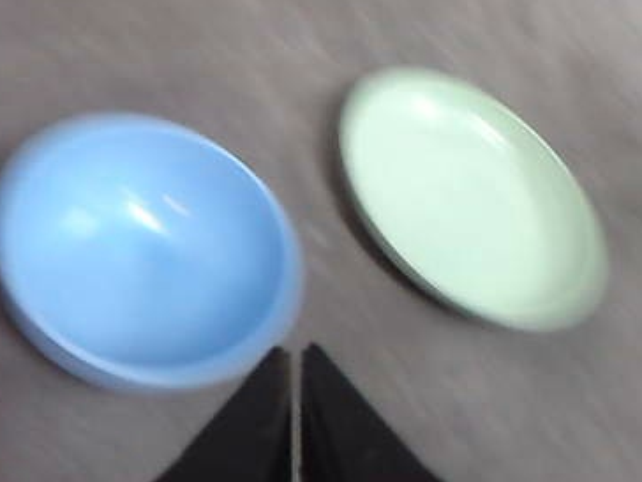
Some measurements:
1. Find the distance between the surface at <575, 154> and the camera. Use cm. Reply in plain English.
Roughly 65.9 centimeters.
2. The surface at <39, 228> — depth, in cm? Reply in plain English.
The camera is 36.4 centimeters from the surface at <39, 228>.
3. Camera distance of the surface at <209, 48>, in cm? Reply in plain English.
I'd say 51.8 centimeters.
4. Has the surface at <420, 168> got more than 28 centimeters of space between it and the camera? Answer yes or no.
yes
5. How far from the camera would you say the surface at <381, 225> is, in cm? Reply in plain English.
Depth: 49.4 centimeters.
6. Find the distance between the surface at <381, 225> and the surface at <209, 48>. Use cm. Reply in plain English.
16.3 centimeters or so.
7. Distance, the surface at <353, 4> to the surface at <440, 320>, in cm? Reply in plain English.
Somewhere around 27.7 centimeters.
